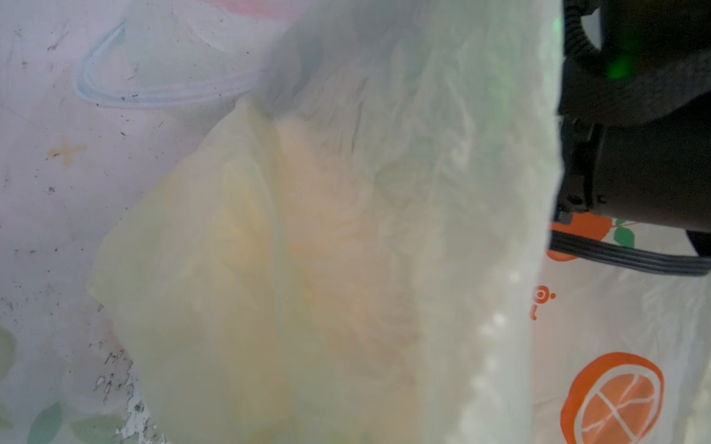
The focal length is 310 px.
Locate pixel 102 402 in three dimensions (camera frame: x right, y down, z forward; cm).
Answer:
(-16.8, 11.1, 19.6)

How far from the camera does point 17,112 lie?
243 mm

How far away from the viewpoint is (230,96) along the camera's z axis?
0.929 ft

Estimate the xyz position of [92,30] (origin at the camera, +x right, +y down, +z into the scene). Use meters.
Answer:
(-0.216, -0.146, 0.276)

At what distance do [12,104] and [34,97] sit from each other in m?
0.01

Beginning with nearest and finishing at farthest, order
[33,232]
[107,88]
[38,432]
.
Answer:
[38,432]
[33,232]
[107,88]

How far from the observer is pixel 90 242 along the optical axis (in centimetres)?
22.5

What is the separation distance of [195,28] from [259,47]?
0.180 feet

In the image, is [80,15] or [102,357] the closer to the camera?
[102,357]

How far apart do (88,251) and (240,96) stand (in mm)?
162

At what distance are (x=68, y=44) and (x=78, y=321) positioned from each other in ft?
0.69

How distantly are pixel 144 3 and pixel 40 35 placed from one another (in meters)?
0.08

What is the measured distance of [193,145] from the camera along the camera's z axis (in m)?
0.26

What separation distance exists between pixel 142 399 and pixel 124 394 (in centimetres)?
1.2

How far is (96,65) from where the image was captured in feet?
0.88

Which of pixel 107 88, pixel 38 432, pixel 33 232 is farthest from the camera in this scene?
pixel 107 88

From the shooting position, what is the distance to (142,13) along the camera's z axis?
0.953 ft

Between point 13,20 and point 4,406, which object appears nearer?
point 4,406

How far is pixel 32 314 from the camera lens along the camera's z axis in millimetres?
203

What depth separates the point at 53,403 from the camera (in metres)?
0.19

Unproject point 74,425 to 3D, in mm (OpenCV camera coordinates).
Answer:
(-182, 123, 188)

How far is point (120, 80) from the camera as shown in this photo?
26.7cm

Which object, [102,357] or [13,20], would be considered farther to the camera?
[13,20]
